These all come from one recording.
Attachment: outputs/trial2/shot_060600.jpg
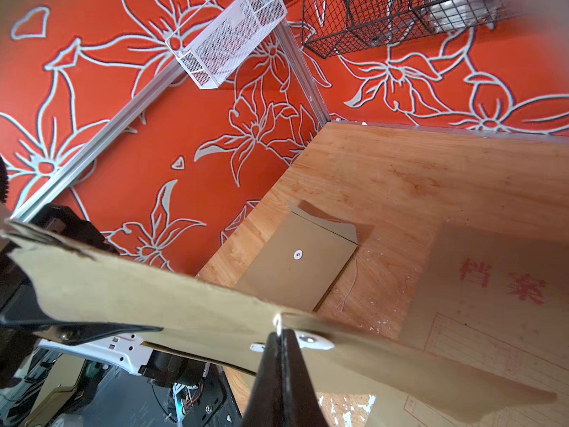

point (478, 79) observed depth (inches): 18.3
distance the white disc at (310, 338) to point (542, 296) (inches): 15.4
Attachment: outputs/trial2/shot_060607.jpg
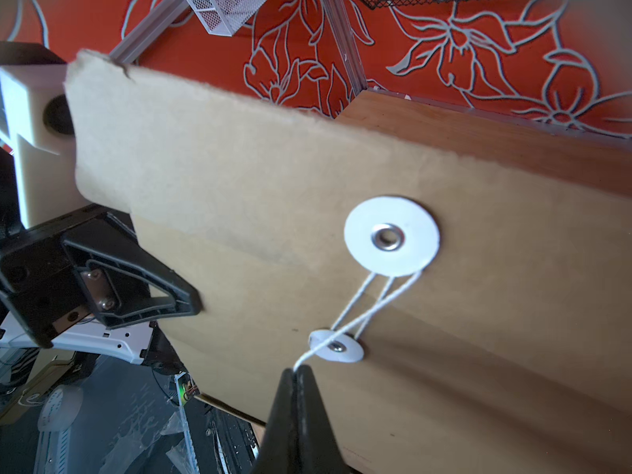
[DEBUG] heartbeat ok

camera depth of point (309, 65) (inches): 29.1
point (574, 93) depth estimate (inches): 18.7
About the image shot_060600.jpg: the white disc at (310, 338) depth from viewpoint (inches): 4.3
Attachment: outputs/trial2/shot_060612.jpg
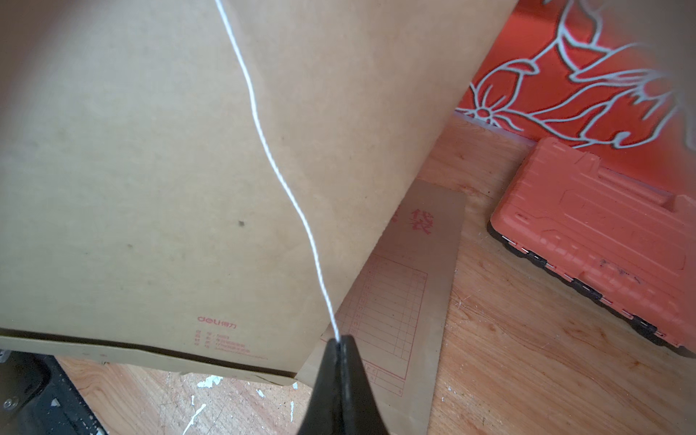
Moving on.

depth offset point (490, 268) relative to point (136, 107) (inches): 11.1
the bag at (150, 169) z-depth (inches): 4.1
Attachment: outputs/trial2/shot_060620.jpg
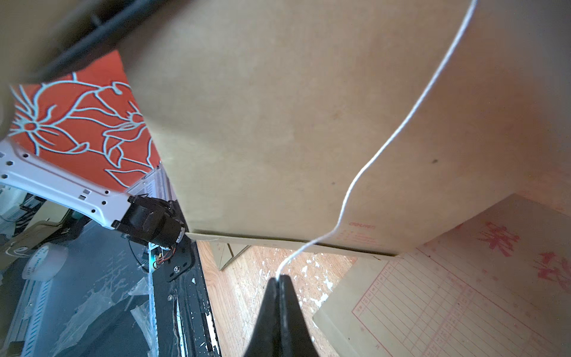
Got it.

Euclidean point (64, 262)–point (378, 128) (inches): 35.7
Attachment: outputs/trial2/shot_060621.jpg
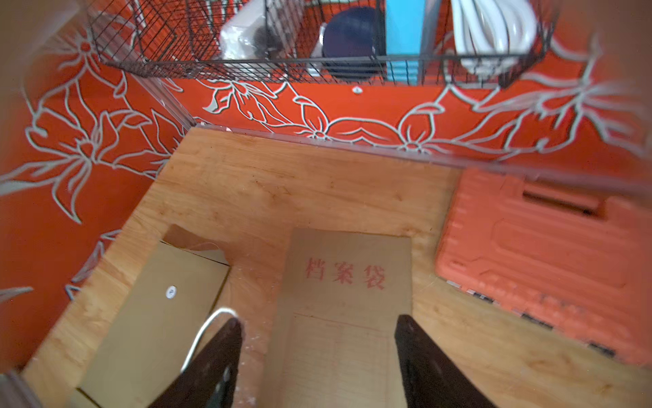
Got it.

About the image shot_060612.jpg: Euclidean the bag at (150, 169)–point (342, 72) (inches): 3.5
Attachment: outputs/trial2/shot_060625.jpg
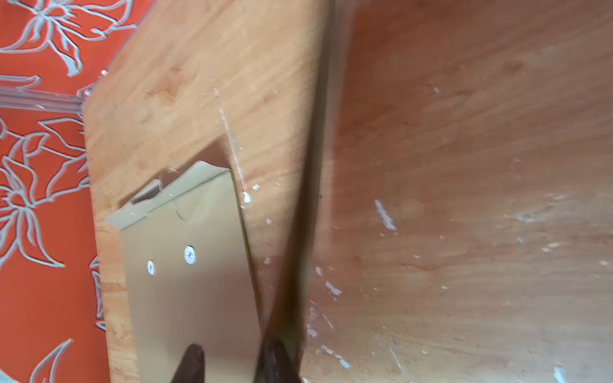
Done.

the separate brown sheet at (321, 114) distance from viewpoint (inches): 13.2
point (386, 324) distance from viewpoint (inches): 12.2
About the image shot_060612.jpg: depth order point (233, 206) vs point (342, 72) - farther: point (233, 206)
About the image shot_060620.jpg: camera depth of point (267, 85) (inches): 3.6
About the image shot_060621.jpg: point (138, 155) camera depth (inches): 27.6
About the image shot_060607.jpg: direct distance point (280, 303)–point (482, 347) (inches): 2.9
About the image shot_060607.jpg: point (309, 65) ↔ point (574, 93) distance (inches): 22.4
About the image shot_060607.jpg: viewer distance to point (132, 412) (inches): 22.8
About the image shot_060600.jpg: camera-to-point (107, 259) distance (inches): 3.3
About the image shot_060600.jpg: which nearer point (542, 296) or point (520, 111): point (542, 296)
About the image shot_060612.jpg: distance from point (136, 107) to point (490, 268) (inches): 16.9
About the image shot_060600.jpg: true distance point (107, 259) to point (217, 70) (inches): 22.1
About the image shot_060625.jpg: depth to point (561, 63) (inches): 9.5
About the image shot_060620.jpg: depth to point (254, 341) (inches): 2.4
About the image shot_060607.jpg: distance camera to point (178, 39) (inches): 21.0
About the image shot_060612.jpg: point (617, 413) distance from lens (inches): 11.3
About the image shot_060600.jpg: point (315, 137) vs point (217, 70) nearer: point (217, 70)
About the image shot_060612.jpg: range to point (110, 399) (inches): 12.5
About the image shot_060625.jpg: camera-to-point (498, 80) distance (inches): 10.2
